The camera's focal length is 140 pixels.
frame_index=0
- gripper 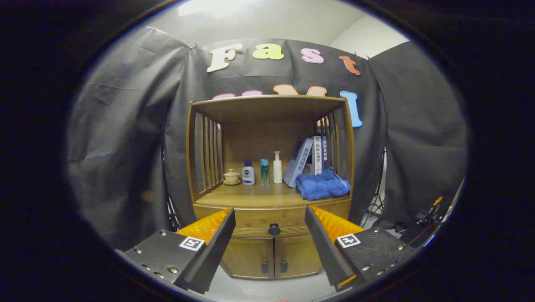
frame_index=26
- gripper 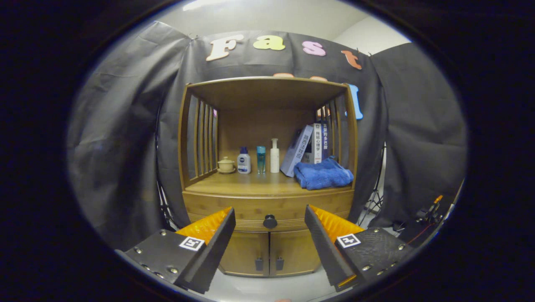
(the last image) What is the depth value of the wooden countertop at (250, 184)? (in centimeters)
45.4 centimeters.

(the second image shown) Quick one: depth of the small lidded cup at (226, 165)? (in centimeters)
61.8 centimeters.

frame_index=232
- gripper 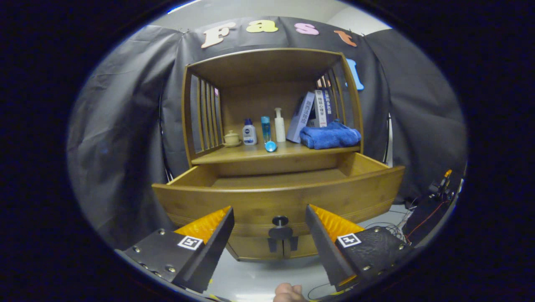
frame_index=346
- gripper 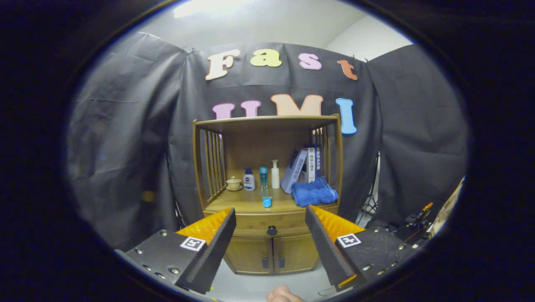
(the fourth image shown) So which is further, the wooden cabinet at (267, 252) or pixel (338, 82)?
Pixel (338, 82).

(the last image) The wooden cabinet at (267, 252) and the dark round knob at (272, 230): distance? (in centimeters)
19.4 centimeters.

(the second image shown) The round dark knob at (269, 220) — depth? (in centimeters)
32.6 centimeters.

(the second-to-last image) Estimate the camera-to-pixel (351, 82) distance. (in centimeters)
32.3 centimeters.

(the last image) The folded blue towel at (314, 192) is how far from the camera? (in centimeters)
51.3 centimeters.

